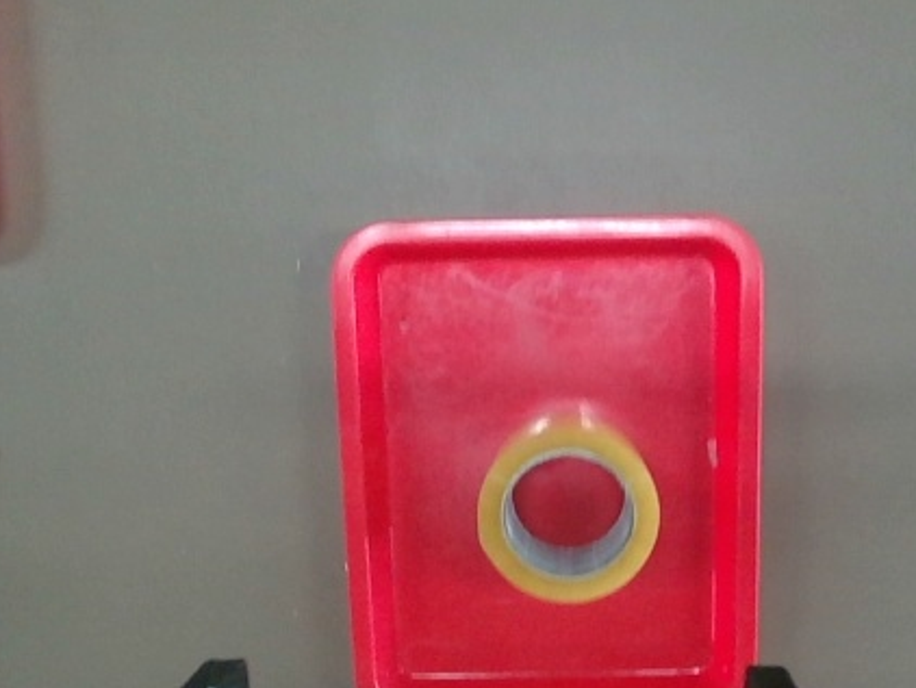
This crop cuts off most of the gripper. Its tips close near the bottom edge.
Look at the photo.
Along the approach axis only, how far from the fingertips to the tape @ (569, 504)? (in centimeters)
39.9 cm.

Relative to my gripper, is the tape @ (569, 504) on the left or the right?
Right.

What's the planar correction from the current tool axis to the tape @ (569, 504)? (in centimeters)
Right 2.0 cm, down 7.0 cm.

